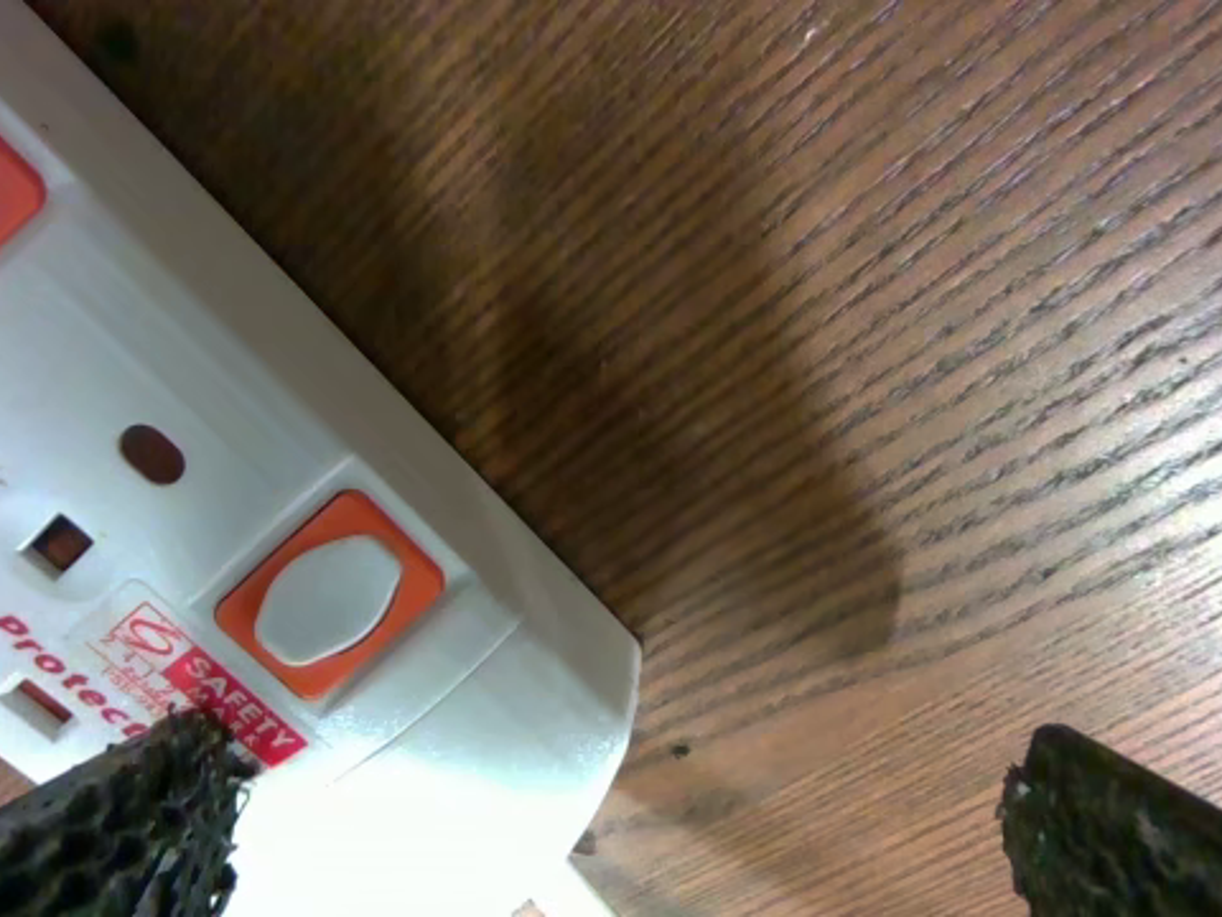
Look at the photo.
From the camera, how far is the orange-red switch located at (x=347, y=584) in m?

0.090 m

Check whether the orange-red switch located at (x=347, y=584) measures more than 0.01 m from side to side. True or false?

True

